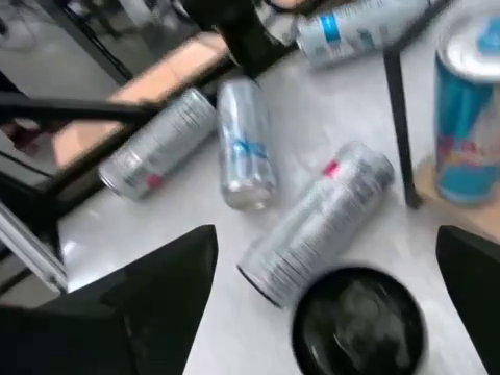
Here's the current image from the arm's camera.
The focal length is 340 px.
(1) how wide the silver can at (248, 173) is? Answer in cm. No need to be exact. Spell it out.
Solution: five centimetres
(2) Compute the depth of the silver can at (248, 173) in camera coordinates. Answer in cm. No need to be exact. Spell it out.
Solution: thirty-three centimetres
